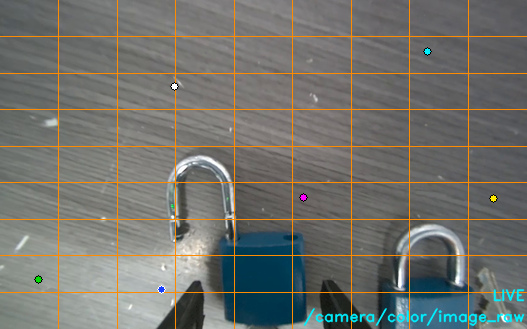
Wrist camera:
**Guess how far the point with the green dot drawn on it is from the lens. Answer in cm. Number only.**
10.3

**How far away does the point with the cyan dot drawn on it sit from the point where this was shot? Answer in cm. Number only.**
9.5

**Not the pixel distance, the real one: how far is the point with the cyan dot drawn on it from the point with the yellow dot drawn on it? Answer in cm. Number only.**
7.2

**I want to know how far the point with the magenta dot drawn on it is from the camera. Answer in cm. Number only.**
10.0

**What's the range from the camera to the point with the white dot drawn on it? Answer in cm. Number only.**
9.6

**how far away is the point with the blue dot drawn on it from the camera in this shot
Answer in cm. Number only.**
10.3

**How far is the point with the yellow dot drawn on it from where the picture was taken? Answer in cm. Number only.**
10.0

